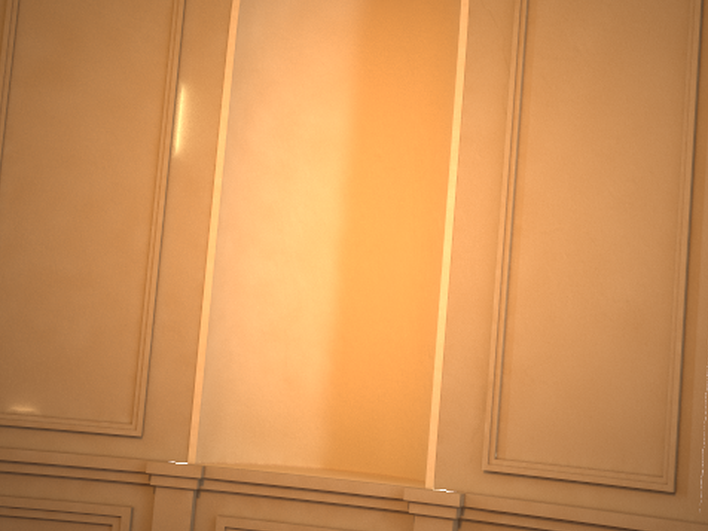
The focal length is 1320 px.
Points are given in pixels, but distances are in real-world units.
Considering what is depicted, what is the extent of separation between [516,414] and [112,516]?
1596 mm

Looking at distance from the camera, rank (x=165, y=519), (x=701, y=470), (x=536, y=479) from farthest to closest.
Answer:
(x=165, y=519), (x=536, y=479), (x=701, y=470)

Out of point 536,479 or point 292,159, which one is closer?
point 536,479

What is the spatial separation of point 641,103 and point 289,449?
199 cm

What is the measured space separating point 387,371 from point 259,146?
3.40 ft

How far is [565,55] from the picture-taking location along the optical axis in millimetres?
4625

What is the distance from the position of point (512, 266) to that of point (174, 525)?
158cm

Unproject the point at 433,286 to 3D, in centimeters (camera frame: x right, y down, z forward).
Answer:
(31, 8, 512)

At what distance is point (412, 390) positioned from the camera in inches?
203

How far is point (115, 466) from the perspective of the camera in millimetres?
4977

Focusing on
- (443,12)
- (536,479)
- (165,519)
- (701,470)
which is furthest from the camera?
(443,12)

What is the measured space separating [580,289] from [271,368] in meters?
1.41

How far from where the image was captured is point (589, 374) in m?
4.42

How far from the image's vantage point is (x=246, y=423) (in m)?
5.23

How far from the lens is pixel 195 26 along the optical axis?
517cm

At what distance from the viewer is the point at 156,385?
5.04 metres

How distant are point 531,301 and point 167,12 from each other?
186cm

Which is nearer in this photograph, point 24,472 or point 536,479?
point 536,479

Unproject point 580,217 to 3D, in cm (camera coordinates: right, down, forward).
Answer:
(78, -16, 452)

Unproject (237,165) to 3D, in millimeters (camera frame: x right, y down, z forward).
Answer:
(-459, -392, 5192)

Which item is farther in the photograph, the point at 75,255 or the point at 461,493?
the point at 75,255

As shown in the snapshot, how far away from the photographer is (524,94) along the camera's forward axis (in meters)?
4.69

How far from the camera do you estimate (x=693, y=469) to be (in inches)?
163
